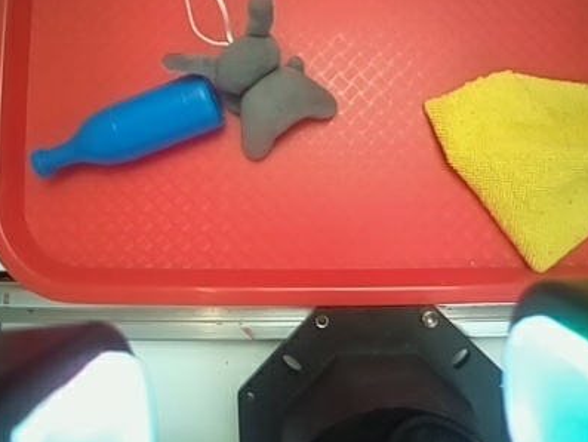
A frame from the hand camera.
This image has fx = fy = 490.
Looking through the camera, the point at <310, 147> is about 11 inches away.
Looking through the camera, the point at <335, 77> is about 11 inches away.
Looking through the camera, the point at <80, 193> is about 11 inches away.
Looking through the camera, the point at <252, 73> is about 10 inches away.
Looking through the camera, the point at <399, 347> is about 10 inches away.
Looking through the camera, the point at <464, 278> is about 11 inches away.
